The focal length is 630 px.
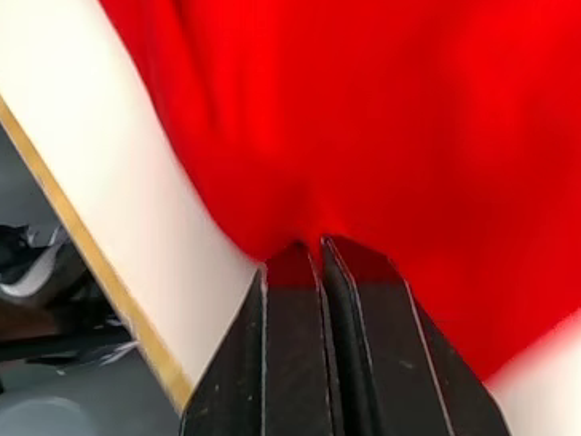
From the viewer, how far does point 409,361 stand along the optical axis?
0.07 m

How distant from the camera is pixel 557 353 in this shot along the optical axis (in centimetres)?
10.3

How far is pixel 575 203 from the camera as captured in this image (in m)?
0.11

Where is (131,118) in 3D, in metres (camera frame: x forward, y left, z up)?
(0.176, 0.045, 0.028)

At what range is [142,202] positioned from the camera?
0.16 metres

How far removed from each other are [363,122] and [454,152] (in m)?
0.02

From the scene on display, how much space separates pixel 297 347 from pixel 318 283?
0.49 inches

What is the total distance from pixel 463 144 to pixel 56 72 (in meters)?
0.14

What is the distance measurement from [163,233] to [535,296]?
90 mm

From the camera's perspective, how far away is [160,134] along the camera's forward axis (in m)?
0.17

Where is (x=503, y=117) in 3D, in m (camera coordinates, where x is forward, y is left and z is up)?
(0.117, -0.040, 0.019)

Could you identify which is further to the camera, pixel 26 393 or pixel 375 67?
pixel 26 393

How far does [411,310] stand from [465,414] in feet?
0.04

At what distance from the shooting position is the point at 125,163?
17.1 cm

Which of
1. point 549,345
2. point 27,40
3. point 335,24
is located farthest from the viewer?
point 27,40

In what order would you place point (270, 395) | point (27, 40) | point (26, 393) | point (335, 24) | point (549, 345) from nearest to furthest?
1. point (270, 395)
2. point (549, 345)
3. point (335, 24)
4. point (27, 40)
5. point (26, 393)

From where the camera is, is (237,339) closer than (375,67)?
Yes

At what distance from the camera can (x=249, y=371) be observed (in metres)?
0.07

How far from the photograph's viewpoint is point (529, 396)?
103mm

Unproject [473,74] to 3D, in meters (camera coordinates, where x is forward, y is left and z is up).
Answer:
(0.122, -0.036, 0.028)

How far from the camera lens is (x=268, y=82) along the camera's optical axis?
0.480ft

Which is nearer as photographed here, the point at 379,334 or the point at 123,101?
the point at 379,334
